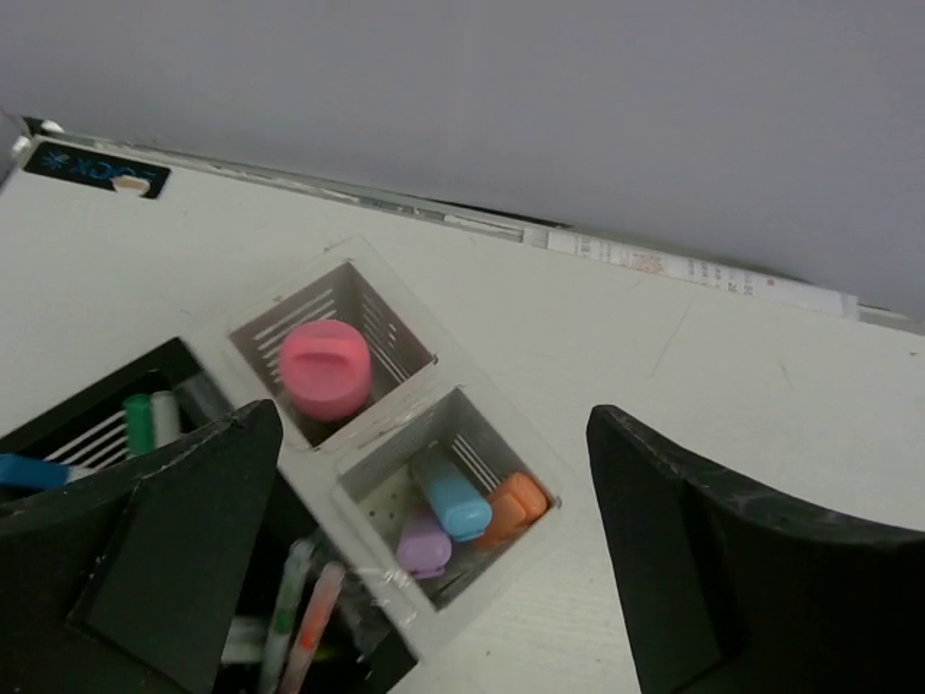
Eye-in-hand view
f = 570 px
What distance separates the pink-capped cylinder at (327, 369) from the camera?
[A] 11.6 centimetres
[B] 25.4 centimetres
[B]
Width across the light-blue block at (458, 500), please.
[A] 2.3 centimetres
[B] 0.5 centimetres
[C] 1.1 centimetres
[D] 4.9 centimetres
[A]
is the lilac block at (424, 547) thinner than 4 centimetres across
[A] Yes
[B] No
[A]
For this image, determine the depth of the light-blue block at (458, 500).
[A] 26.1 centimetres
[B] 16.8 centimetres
[A]
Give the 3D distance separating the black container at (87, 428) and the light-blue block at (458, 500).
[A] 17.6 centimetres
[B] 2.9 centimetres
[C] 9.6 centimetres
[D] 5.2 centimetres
[A]
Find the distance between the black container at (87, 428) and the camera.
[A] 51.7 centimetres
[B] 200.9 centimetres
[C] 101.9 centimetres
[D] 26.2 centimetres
[D]
